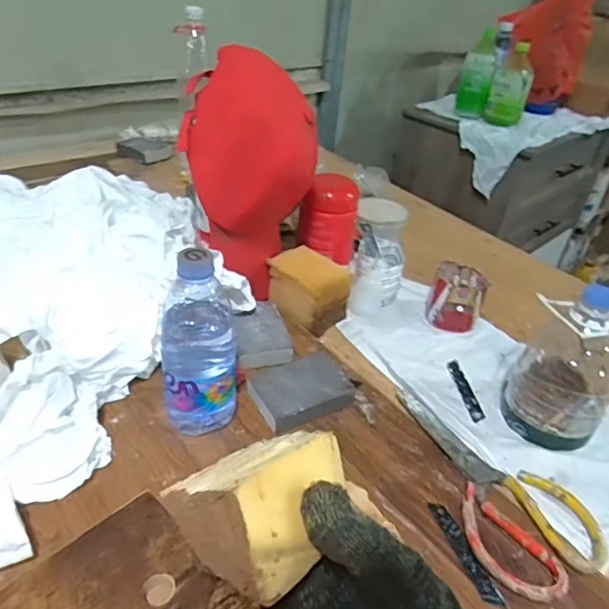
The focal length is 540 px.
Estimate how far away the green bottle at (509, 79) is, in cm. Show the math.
Endpoints: (525, 42), (498, 126)
Actual size ≈ 21.6 cm
Size in pixels = √((525 - 498)² + (126 - 42)²) = 88 px
Distance from the camera = focal length × actual size / size in pixels = 540 × 21.6 / 88 = 132.5 cm
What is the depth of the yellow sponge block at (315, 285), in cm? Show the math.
Endpoints: (309, 249), (309, 332)
Actual size ≈ 10.9 cm
Size in pixels = 332 - 249 = 83 px
Distance from the camera = focal length × actual size / size in pixels = 540 × 10.9 / 83 = 70.9 cm
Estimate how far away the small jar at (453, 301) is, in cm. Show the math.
Endpoints: (466, 265), (445, 331)
Actual size ≈ 9.4 cm
Size in pixels = √((466 - 445)² + (331 - 265)²) = 69 px
Distance from the camera = focal length × actual size / size in pixels = 540 × 9.4 / 69 = 73.6 cm
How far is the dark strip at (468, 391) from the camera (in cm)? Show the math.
Endpoints: (451, 361), (480, 421)
Actual size ≈ 7.8 cm
Size in pixels = √((480 - 451)² + (421 - 361)²) = 67 px
Distance from the camera = focal length × actual size / size in pixels = 540 × 7.8 / 67 = 62.9 cm
